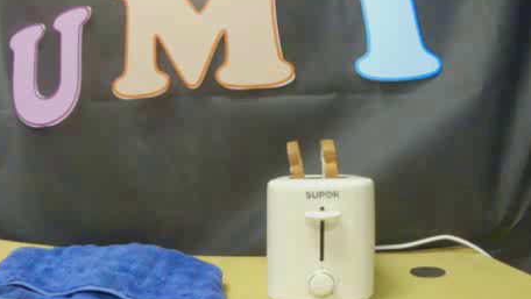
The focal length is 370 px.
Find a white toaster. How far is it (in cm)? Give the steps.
Pixel: (319, 208)
Opposite edges: (267, 240), (374, 240)
Apparent size = 374 - 267 = 107 px
True size: about 13.8 cm
Distance from the camera = focal length * true size / apparent size = 370 * 13.8 / 107 = 47.7 cm
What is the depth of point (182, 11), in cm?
77.6
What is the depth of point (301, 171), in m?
0.56
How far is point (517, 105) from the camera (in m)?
0.71
